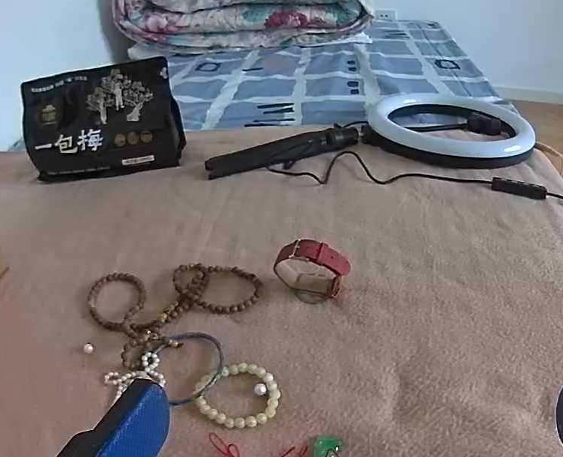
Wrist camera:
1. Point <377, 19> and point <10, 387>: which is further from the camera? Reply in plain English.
Point <377, 19>, I'd say.
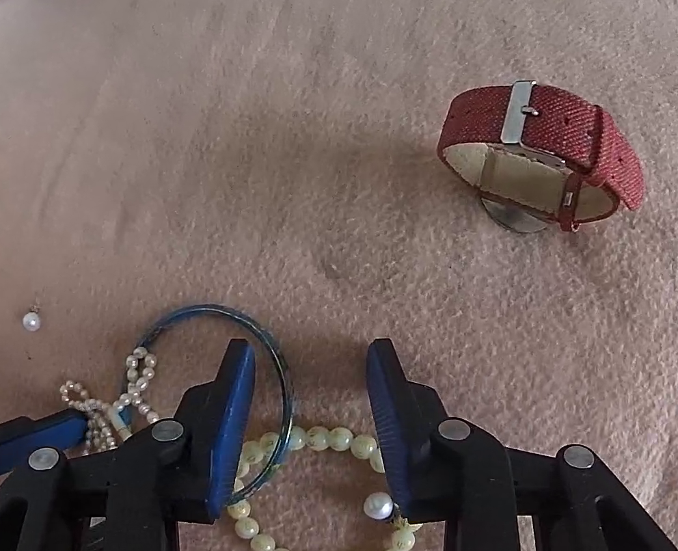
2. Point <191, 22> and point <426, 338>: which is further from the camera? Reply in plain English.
Point <191, 22>, I'd say.
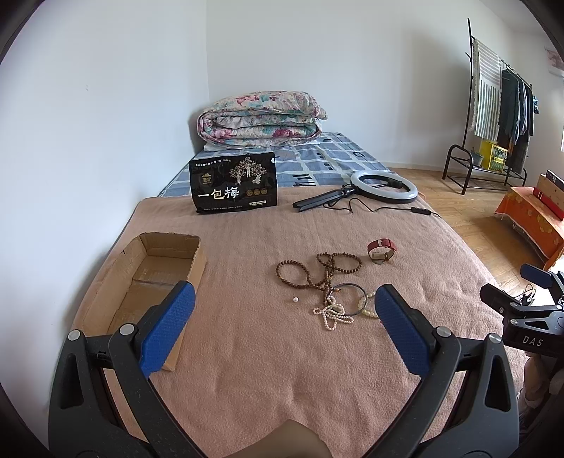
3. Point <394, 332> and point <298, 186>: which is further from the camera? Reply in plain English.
Point <298, 186>, I'd say.
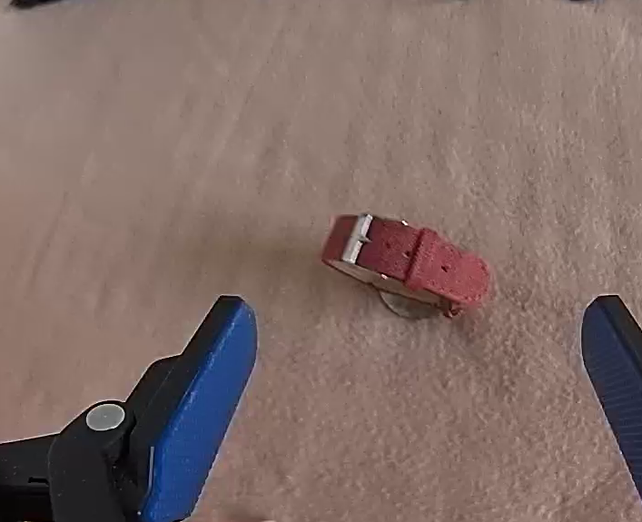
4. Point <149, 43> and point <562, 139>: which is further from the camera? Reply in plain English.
Point <149, 43>, I'd say.
